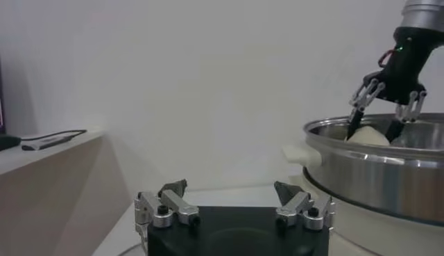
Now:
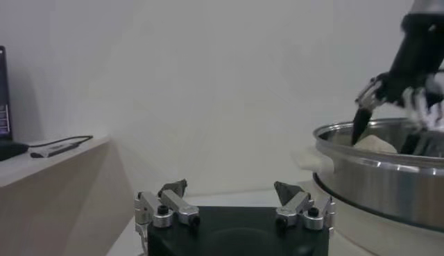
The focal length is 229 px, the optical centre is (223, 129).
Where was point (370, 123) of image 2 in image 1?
[362, 119]
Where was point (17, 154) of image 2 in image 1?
[9, 146]
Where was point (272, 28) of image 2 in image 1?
[268, 23]
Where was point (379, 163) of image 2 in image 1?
[366, 155]
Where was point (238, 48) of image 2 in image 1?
[234, 43]
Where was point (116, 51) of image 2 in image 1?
[110, 45]
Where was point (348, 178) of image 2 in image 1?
[336, 171]
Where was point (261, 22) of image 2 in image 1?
[256, 17]
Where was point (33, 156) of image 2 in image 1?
[24, 148]
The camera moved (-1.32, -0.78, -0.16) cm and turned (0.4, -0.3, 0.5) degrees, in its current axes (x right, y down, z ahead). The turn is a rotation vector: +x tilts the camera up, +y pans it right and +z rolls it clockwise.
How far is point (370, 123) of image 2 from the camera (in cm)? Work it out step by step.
In image 1: (362, 119)
Lens distortion: small
With the camera's turn undone = (362, 119) rotated by (-0.4, 0.3, -0.5) degrees = (364, 119)
Shift in x = 364 - 370 = -6 px, too small to triangulate
Depth by eye ≈ 43.7 cm
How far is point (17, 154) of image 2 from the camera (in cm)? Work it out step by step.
In image 1: (9, 146)
Lens distortion: small
With the camera's turn undone = (9, 146) rotated by (-0.4, 0.3, -0.5) degrees = (11, 149)
Shift in x = 11 - 17 = -6 px, too small to triangulate
Depth by eye ≈ 47.4 cm
